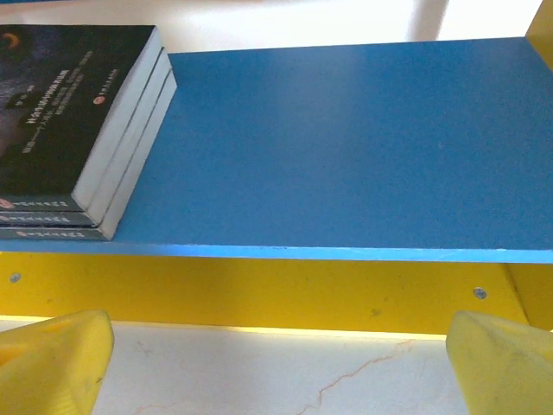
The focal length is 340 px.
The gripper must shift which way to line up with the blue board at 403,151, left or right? right
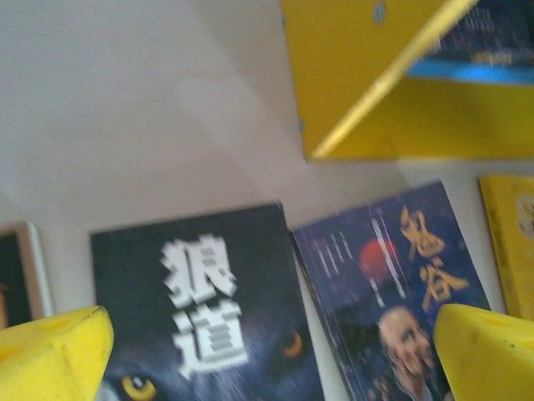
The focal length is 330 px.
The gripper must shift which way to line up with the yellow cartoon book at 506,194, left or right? right
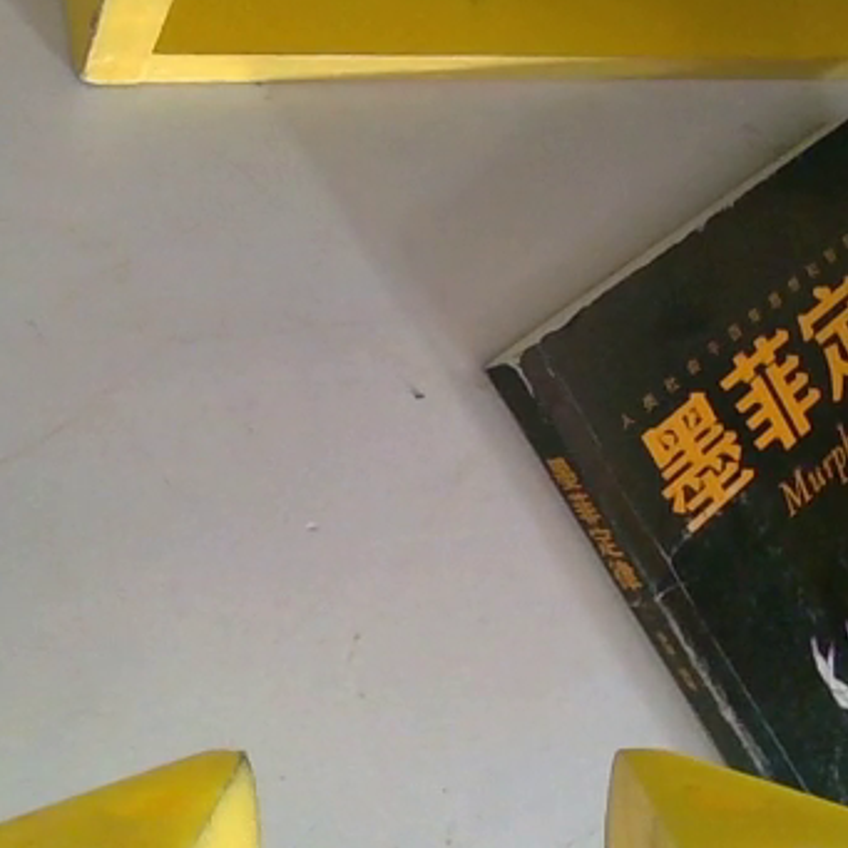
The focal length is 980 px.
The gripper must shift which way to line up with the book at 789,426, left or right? right
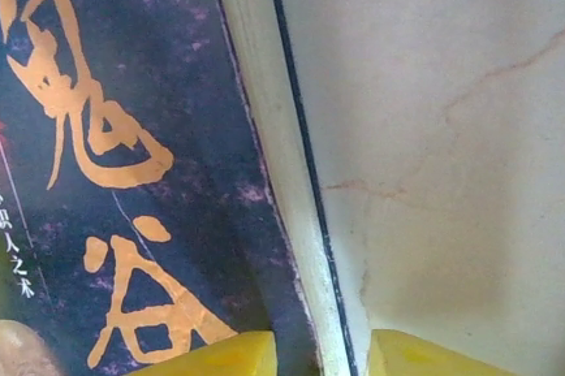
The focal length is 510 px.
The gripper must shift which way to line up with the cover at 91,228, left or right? left
